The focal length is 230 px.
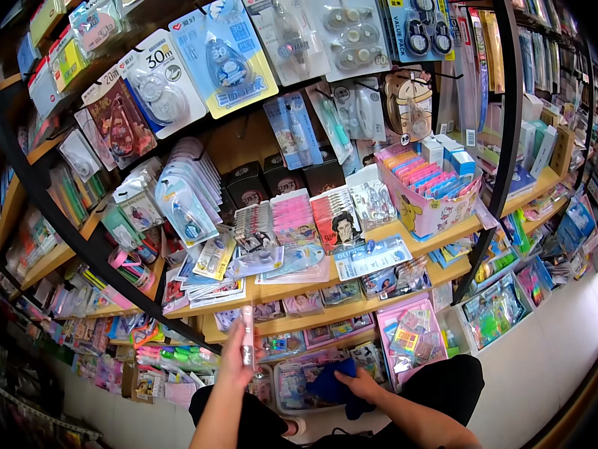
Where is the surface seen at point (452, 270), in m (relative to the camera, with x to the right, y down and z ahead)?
(0.467, 0.137, 0.576)

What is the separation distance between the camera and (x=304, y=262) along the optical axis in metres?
0.48

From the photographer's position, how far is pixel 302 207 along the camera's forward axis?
0.52 metres

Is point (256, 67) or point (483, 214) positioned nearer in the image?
point (256, 67)

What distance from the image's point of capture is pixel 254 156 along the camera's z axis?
0.57 m

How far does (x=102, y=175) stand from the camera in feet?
1.43

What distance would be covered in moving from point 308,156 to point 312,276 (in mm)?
242

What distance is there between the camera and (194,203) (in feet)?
1.22

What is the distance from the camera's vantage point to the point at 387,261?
0.44 metres

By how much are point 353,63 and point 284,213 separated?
34.7 cm

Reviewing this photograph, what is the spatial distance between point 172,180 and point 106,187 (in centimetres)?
32.5

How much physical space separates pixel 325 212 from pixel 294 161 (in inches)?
4.84

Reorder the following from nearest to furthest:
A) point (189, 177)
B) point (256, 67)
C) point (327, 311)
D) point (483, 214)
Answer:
point (256, 67) → point (189, 177) → point (483, 214) → point (327, 311)

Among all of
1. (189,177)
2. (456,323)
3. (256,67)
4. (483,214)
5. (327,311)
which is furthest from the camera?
(456,323)

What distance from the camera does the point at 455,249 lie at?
0.58 m

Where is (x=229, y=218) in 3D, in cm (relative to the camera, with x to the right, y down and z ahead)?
(-18.2, -1.5, 58.2)

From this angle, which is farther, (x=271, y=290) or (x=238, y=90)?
(x=271, y=290)

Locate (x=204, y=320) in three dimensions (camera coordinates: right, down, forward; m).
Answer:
(-0.330, 0.339, 0.709)

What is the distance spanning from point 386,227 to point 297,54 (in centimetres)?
39.8

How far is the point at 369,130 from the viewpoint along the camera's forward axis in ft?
1.48

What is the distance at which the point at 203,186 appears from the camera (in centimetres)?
41.9

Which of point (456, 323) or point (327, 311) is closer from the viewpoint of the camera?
point (327, 311)

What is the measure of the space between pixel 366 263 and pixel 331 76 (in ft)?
1.20
